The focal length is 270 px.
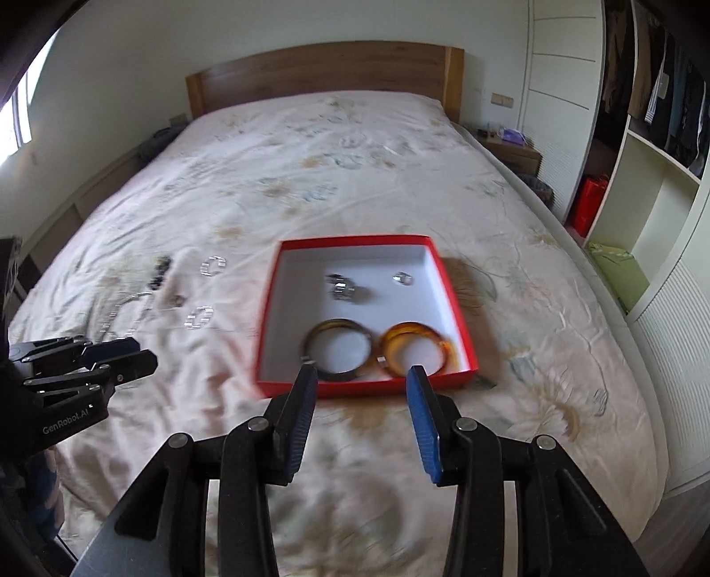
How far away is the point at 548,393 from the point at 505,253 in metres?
0.227

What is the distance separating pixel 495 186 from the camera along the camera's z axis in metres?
0.538

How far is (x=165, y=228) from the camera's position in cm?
47.3

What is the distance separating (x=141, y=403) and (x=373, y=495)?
27.2 centimetres

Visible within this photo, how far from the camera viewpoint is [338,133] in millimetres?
888

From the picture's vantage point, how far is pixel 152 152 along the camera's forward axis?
1.278 m

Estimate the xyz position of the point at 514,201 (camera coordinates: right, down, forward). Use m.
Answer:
(0.327, -0.215, 0.490)

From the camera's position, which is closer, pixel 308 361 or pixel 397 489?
pixel 397 489

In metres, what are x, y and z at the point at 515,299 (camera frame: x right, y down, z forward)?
(0.201, -0.004, 0.317)

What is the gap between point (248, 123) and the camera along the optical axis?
1.098m

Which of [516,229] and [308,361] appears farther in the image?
[516,229]

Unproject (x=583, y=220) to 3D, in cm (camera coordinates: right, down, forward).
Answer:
(121.9, -44.9, 108.5)

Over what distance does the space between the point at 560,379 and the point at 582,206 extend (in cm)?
141.7

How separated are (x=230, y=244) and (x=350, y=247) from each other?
21.4 cm

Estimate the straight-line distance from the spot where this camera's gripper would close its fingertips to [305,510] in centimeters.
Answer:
14.8

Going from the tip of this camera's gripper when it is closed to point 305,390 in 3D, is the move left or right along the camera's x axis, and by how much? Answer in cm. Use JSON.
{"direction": "left", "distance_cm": 2.2}

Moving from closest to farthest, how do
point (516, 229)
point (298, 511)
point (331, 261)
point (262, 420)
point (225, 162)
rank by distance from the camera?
point (262, 420), point (298, 511), point (331, 261), point (516, 229), point (225, 162)

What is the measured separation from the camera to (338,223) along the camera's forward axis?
43.3 centimetres

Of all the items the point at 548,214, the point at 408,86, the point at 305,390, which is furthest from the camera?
the point at 408,86

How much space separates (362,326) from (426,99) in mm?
1497

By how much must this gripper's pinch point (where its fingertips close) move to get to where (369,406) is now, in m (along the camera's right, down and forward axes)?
(0.006, 0.056, 0.102)

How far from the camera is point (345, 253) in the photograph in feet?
1.210

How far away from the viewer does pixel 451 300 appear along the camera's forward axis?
28.9 cm

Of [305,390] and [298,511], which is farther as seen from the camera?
[298,511]

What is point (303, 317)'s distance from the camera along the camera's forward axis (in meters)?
0.314

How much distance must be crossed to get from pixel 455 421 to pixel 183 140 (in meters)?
1.757

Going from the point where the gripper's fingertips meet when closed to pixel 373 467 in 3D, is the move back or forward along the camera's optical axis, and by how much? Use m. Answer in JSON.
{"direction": "forward", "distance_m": 0.071}
